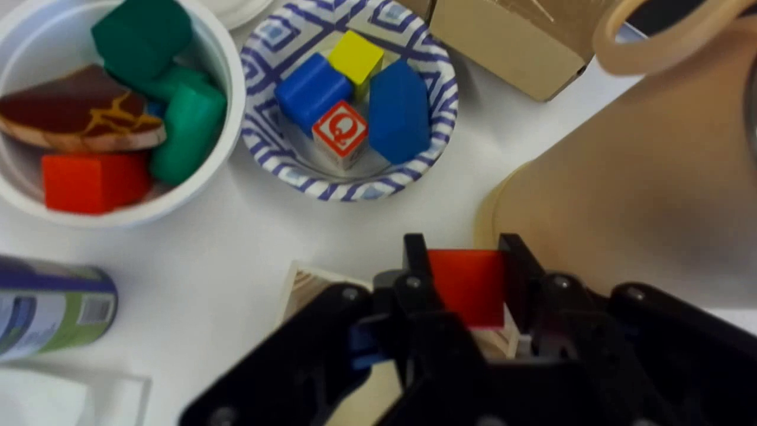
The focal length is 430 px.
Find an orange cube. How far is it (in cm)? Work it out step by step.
Position in the image: (96, 182)
Edges: (96, 154), (98, 214)
Span in pixels = sqrt((98 - 96)**2 + (214 - 154)**2) = 60 px
Real span ~ 3.2 cm
Distance = focal length * real span / span in pixels = 430 * 3.2 / 60 = 22.9 cm
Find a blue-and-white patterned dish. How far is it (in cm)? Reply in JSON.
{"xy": [300, 31], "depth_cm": 30.8}
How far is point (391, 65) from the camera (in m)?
0.30
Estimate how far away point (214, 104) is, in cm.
25.9
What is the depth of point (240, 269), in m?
0.29
